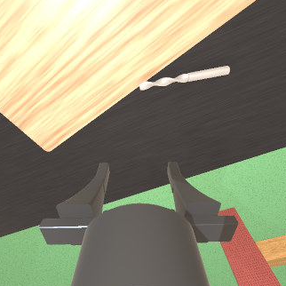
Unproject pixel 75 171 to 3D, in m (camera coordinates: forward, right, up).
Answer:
(0.329, -0.129, -0.054)

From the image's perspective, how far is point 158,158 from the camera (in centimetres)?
32.0

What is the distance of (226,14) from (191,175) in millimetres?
256

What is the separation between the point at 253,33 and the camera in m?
0.226

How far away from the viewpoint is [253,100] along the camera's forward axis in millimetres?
271

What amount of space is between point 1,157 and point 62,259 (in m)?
2.392

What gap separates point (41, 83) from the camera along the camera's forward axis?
246 mm

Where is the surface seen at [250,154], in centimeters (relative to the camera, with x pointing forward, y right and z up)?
(32.3, 19.5, -2.1)

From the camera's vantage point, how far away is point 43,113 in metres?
0.268

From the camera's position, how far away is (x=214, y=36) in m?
0.226

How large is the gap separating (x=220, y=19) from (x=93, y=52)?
167 mm

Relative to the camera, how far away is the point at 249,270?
4.257 feet

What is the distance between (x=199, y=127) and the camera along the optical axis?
291 millimetres

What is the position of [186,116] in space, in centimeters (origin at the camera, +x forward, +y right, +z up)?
(28.1, 6.9, 4.3)

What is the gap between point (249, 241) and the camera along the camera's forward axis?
144.6cm
